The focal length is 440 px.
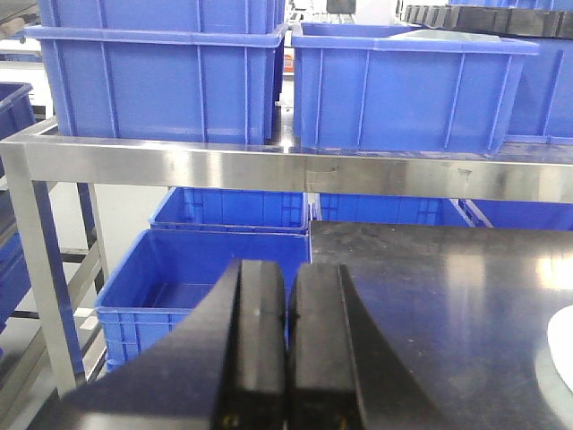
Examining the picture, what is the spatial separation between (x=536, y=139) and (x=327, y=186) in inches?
15.59

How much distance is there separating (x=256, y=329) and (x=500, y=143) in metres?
0.693

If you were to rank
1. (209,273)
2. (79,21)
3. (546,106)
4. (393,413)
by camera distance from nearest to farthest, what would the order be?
1. (393,413)
2. (79,21)
3. (546,106)
4. (209,273)

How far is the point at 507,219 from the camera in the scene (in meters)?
1.143

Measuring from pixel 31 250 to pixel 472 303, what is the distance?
632 mm

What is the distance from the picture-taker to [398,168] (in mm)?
629

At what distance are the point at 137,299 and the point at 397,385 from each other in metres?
1.031

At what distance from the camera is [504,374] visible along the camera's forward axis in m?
0.397

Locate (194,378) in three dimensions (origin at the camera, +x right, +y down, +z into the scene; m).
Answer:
(-0.012, 0.028, 0.067)

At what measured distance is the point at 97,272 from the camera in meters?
1.472

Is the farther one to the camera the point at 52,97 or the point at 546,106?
the point at 546,106

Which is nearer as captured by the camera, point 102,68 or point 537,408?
point 537,408

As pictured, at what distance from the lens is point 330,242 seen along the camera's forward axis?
23.89 inches

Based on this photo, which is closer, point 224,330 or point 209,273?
point 224,330

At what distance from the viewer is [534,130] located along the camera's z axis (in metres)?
0.768

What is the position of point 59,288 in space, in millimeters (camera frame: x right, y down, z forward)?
(-360, 154, 737)

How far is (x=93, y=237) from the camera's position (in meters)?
1.466

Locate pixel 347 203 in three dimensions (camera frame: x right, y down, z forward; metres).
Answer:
(0.227, 0.029, 1.419)

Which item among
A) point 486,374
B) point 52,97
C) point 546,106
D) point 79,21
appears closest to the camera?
point 486,374

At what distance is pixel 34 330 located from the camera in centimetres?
136.8

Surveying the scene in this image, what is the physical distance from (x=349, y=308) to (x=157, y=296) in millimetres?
1094

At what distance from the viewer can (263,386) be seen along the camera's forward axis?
7.9cm

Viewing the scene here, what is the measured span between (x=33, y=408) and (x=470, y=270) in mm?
1136
